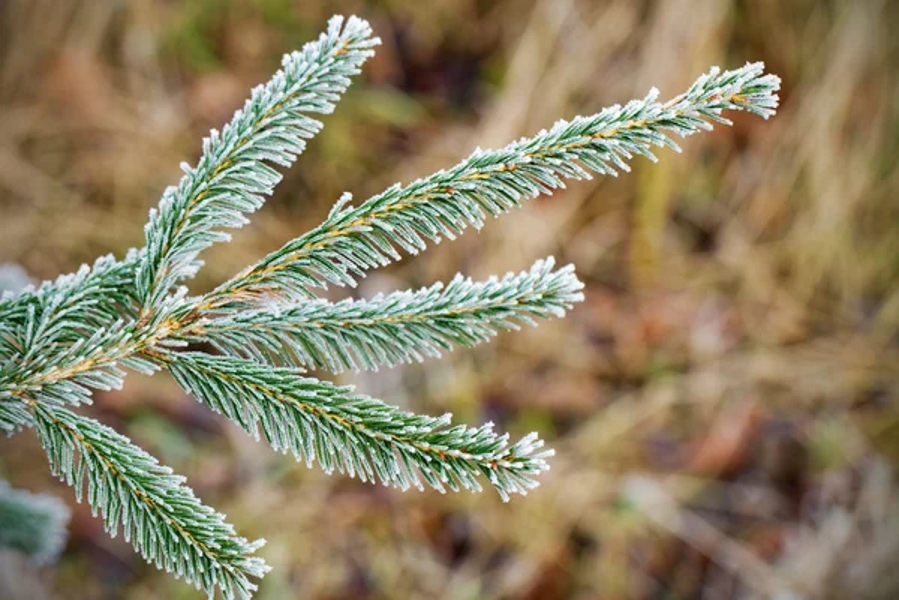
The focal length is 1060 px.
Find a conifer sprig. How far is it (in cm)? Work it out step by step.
Location: (492, 185)
Edges: (204, 306), (775, 77)
Span in the image = √((775 - 204)² + (306 - 77)²) = 615 px
Physical span ≈ 17.0 cm
Distance = focal length × physical span / span in the image = 1060 × 17.0 / 615 = 29.3 cm
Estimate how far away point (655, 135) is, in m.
0.282
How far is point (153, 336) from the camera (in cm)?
30.4
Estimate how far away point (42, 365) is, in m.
0.303
